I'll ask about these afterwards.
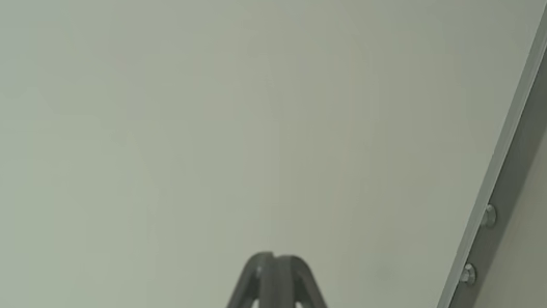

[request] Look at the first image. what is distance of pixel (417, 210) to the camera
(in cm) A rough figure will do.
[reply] 74 cm
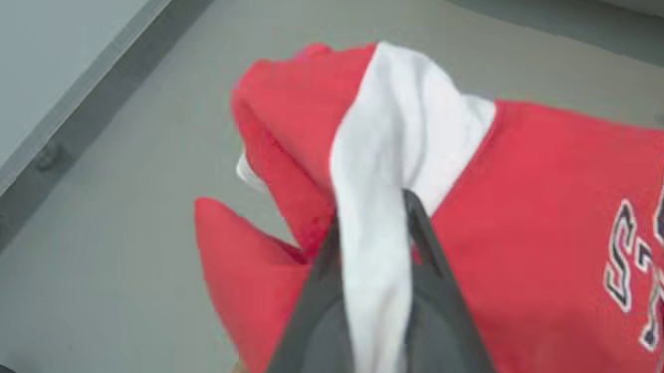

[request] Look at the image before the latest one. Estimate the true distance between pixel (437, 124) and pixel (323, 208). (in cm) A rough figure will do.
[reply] 19 cm
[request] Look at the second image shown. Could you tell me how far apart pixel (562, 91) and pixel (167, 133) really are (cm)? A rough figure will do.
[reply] 43 cm
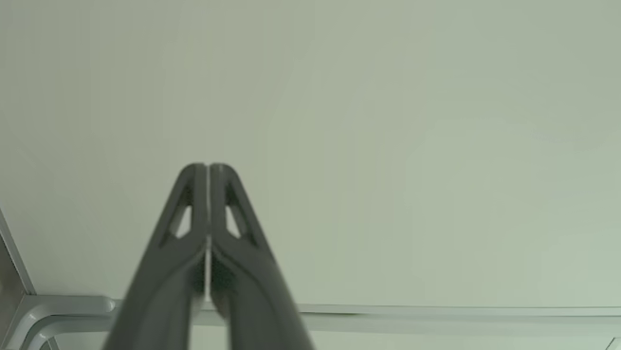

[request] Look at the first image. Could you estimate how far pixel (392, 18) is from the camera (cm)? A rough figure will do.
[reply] 63 cm
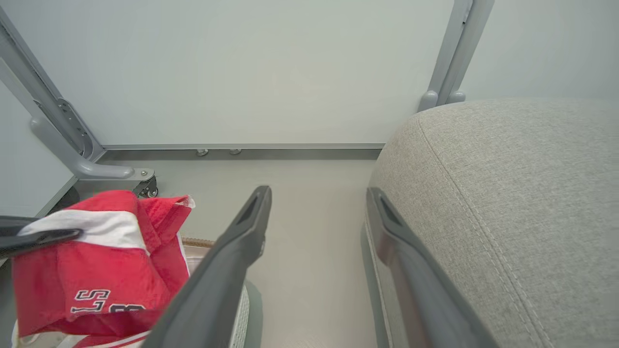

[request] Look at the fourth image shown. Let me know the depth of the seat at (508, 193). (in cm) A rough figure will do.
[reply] 21 cm
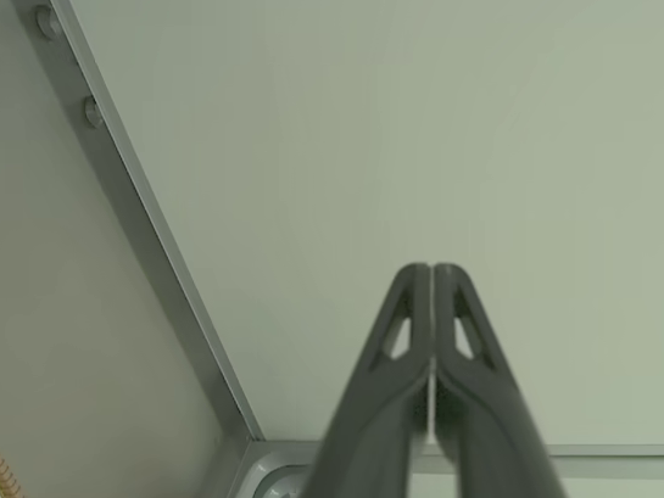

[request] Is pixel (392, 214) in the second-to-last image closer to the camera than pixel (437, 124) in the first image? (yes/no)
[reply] yes
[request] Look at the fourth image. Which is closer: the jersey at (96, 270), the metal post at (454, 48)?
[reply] the jersey
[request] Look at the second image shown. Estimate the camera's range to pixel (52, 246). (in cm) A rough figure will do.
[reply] 54 cm
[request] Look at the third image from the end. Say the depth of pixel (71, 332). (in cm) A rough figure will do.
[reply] 85 cm
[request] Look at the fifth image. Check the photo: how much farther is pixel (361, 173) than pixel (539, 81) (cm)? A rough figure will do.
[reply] 11 cm
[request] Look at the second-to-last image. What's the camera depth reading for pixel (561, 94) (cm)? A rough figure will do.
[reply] 57 cm
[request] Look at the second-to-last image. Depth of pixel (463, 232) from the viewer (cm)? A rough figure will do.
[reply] 21 cm
